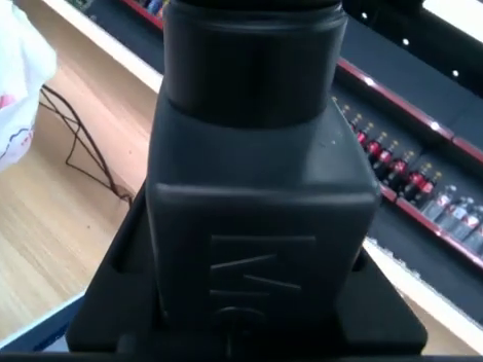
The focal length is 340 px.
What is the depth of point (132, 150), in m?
0.541
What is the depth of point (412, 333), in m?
0.066
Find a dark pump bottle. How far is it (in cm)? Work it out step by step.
Location: (259, 178)
Endpoints: (148, 166), (369, 167)
Span in the image = √((369 − 148)² + (167 − 166)²) = 221 px
Physical span ≈ 3.8 cm
Depth = focal length × physical span ÷ span in the image = 340 × 3.8 ÷ 221 = 5.8 cm
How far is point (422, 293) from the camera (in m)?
0.330
